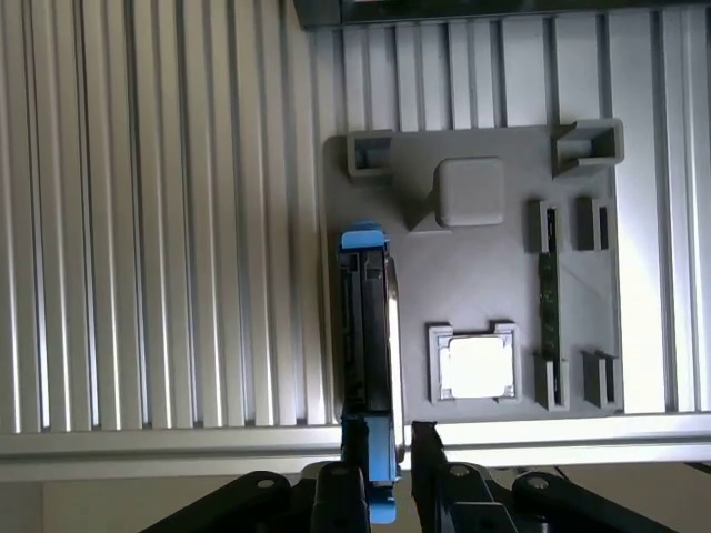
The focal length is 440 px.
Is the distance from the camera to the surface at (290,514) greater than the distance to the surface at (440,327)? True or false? false
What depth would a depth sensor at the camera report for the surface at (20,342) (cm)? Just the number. 34
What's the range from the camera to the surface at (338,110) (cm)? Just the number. 33
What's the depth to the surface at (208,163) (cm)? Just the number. 33
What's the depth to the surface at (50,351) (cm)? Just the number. 34
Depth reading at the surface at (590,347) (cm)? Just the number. 31
